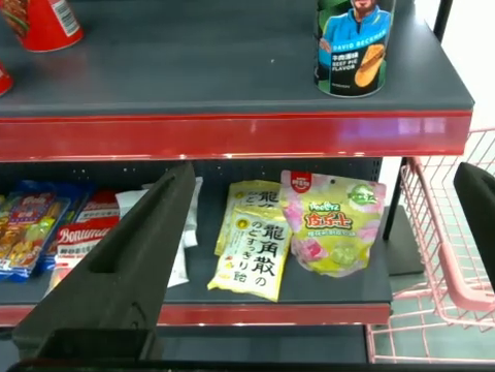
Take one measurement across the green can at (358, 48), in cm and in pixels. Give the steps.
True span ~ 5.7 cm
Endpoints: (317, 48), (387, 48)
Apparent span = 387 - 317 = 70 px
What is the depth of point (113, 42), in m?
0.398
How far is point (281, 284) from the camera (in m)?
0.629
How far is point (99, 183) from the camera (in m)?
0.798
